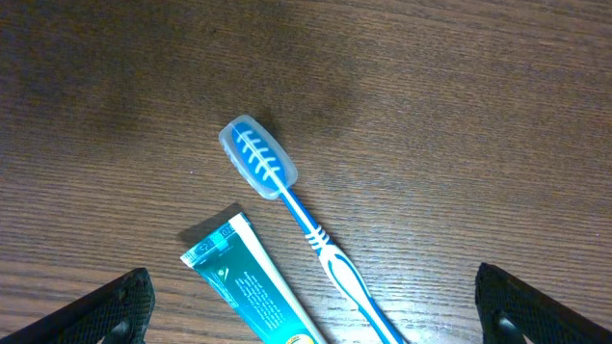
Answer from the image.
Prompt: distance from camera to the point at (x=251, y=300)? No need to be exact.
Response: 0.14m from the camera.

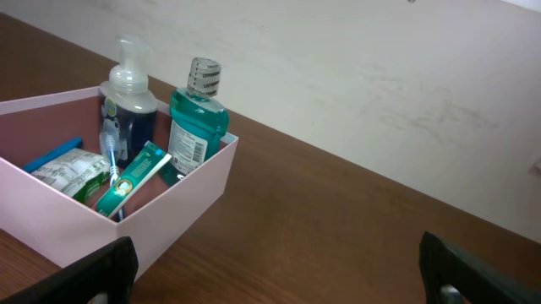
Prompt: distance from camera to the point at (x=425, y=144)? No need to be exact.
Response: 0.57m from the camera.

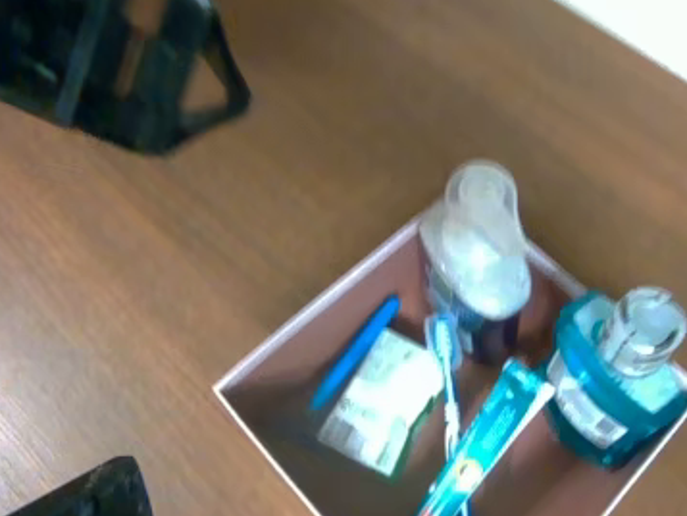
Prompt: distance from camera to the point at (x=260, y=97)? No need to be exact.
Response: 0.58m from the camera.

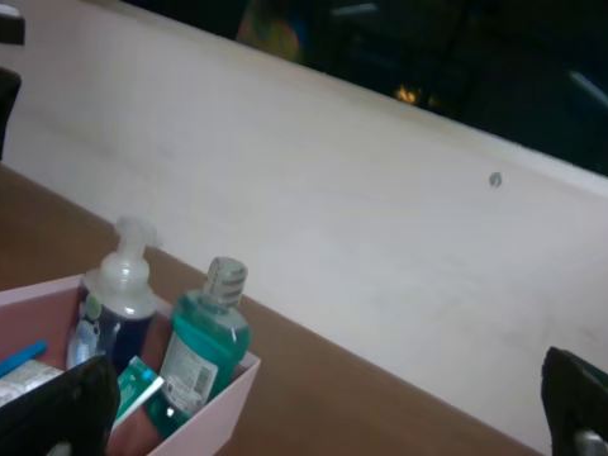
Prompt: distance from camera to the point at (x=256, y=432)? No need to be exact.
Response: 0.43m from the camera.

